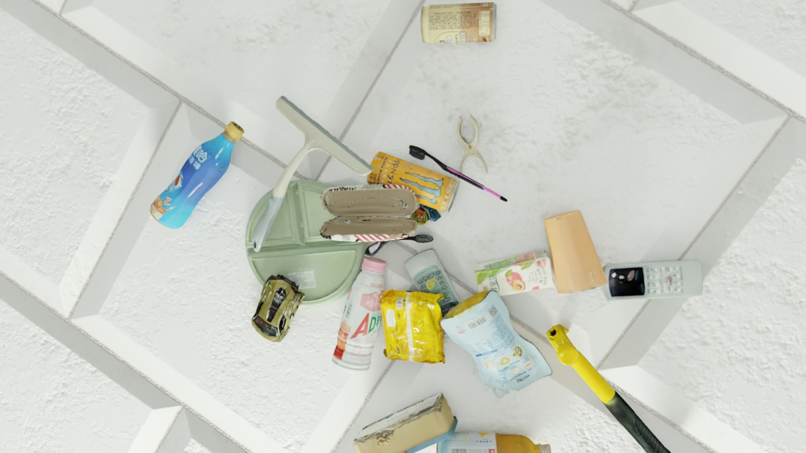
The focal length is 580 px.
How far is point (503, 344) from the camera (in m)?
0.935
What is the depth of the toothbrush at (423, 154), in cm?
93.9
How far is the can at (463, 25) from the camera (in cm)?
90.6
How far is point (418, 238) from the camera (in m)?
0.950
